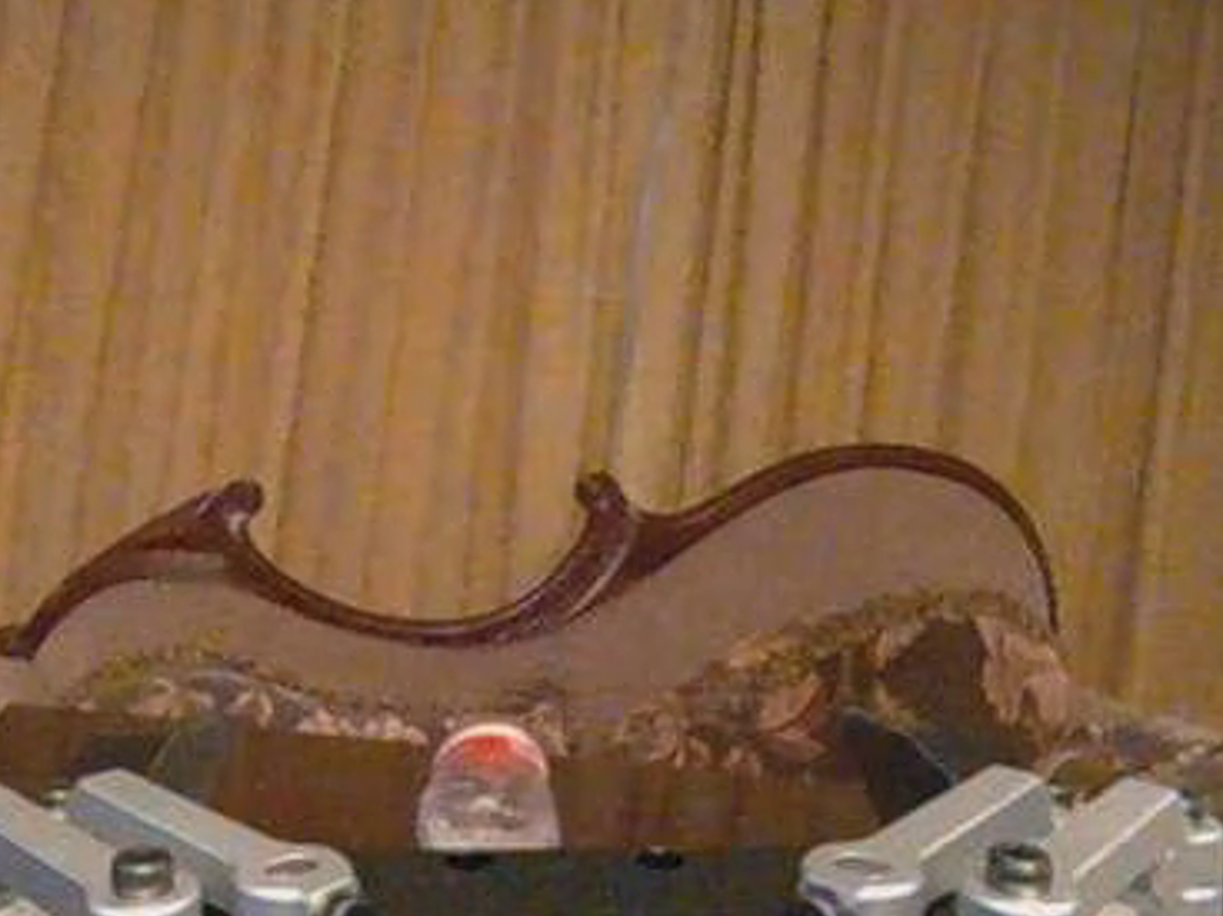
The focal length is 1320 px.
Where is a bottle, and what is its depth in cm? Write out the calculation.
Location: (488, 784)
Edges: (428, 786), (548, 786)
Apparent span = 548 − 428 = 120 px
True span ≈ 5.8 cm
Distance from the camera = focal length × true span / apparent span = 1320 × 5.8 / 120 = 63.8 cm
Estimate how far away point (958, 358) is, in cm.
274.9
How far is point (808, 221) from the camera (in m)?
2.692
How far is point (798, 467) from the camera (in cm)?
215.4
